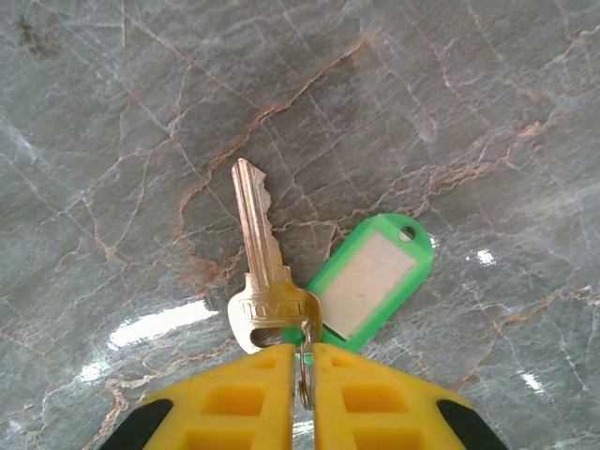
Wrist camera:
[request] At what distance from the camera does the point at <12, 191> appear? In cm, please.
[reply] Approximately 8.6 cm.
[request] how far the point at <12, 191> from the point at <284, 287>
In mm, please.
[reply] approx 69 mm
